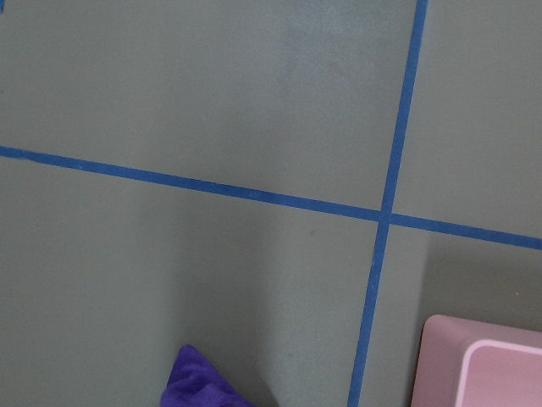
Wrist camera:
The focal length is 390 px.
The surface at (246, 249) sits 36.4 cm from the camera.
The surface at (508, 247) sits 35.3 cm from the camera.
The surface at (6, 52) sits 38.0 cm from the camera.
